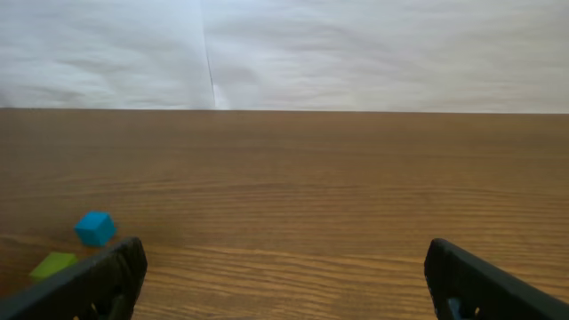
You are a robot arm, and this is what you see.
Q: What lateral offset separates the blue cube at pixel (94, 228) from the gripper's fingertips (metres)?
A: 0.212 m to the left
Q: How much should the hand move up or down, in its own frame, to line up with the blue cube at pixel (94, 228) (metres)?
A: 0.141 m down
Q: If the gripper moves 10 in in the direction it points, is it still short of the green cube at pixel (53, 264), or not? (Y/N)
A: N
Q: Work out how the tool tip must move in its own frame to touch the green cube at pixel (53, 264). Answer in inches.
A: 8.8 in to the left, 5.7 in down, 4.8 in forward
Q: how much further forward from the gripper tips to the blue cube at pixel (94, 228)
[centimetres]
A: 17.0 cm
